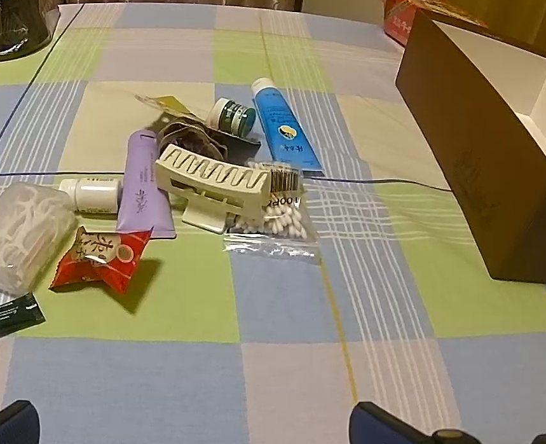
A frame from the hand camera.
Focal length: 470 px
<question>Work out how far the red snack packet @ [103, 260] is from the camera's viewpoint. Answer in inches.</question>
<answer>11.0in</answer>
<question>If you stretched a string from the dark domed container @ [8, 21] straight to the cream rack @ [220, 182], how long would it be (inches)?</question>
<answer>15.7in</answer>
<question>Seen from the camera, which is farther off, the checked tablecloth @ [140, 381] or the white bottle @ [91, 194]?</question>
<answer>The white bottle</answer>
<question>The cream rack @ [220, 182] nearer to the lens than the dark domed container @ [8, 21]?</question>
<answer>Yes</answer>
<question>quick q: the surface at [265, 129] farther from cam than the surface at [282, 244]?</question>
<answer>Yes</answer>
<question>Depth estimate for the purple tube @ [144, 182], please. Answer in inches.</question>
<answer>14.1in</answer>
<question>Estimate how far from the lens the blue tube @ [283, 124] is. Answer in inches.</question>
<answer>17.7in</answer>
